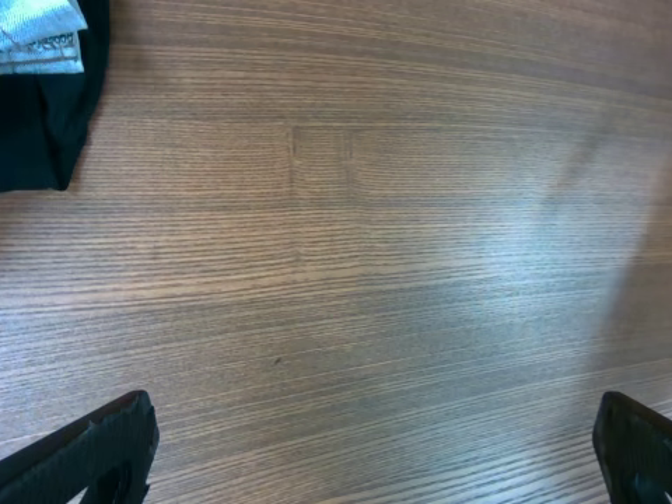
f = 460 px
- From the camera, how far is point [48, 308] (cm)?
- I'd say 23.2 centimeters.
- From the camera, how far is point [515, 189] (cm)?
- I'd say 32.6 centimeters.
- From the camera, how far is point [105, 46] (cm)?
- I'd say 24.6 centimeters.
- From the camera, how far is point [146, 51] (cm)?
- I'd say 25.5 centimeters.
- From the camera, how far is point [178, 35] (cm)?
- I'd say 26.1 centimeters.
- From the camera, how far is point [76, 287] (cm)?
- I'd say 23.6 centimeters.
